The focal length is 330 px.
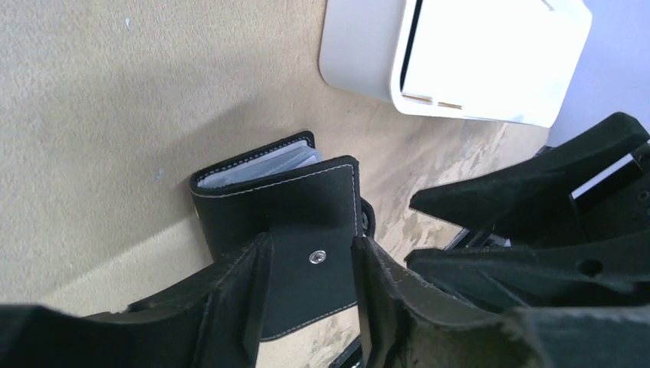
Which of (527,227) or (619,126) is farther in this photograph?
(527,227)

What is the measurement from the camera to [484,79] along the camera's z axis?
0.616 feet

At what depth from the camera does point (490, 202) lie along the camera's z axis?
0.205 m

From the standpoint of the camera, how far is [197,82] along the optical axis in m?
0.139

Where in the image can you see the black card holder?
[283, 192]

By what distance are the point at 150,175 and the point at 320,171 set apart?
0.237ft

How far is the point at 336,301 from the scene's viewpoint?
189mm

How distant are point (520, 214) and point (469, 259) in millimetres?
66

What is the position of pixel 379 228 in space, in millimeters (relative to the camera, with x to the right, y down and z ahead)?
(43, 37, 282)

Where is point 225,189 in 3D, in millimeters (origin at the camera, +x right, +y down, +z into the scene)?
(-44, 2, 140)

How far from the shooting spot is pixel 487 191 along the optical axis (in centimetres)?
20.0

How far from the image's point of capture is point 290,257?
0.163m

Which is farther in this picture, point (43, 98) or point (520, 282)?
point (520, 282)

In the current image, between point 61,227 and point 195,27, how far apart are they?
92mm

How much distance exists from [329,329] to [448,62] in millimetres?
228

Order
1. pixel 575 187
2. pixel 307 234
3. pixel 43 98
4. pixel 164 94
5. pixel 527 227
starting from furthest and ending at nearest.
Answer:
pixel 527 227
pixel 575 187
pixel 307 234
pixel 164 94
pixel 43 98

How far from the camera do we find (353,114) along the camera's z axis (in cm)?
21.2

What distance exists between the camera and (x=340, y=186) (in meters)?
0.151
